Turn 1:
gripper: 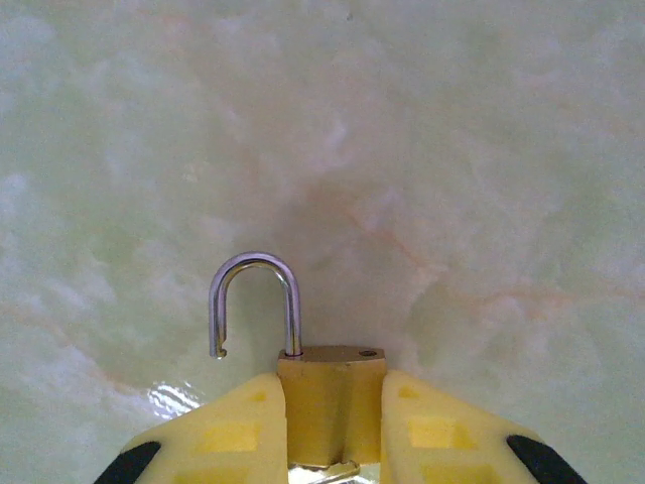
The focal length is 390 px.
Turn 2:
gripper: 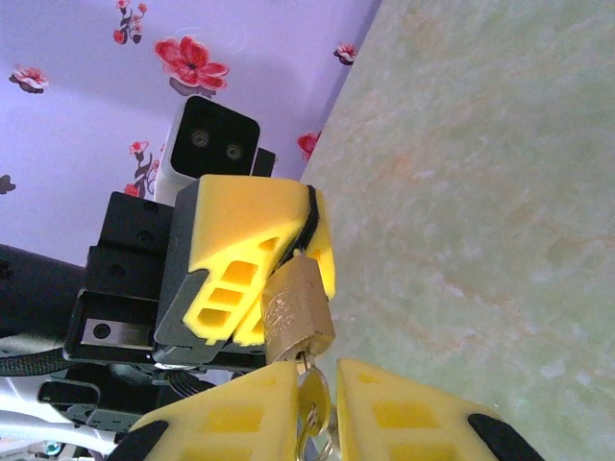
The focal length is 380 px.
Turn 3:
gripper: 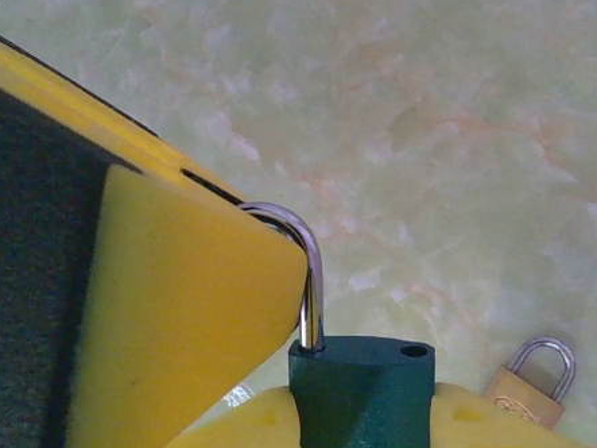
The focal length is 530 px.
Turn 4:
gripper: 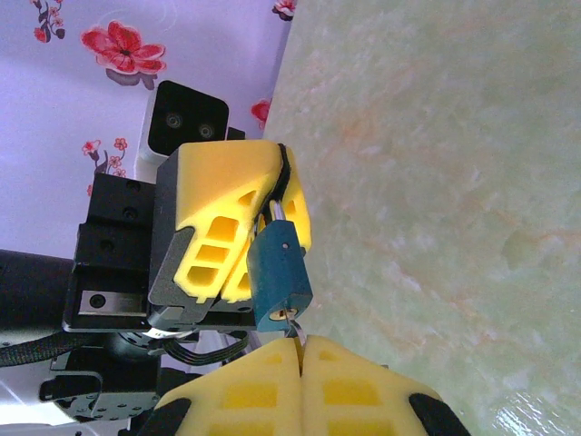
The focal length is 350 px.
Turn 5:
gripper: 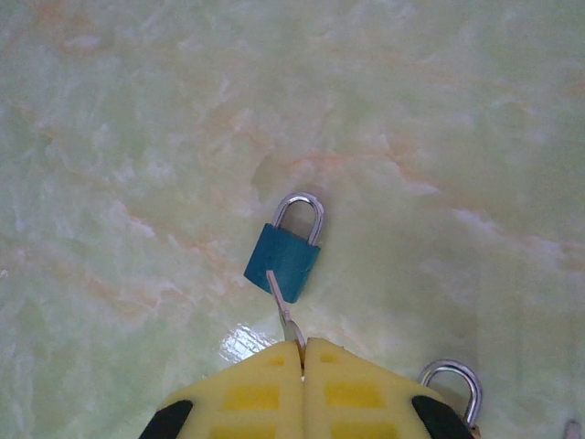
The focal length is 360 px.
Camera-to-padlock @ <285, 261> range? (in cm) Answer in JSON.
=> {"result_cm": 13.9}
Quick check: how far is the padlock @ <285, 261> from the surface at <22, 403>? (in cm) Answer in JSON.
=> {"result_cm": 19.9}
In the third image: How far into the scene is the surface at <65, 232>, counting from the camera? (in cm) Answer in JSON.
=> {"result_cm": 4.6}
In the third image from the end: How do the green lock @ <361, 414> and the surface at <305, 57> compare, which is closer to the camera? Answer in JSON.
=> {"result": "green lock @ <361, 414>"}
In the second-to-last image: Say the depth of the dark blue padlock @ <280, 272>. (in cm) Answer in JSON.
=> {"result_cm": 9.7}
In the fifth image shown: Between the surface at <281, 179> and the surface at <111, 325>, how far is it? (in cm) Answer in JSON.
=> {"result_cm": 12.2}
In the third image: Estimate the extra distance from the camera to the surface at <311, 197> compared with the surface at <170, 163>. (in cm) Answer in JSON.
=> {"result_cm": 14.3}
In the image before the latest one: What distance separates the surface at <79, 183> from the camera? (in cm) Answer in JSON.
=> {"result_cm": 57.8}
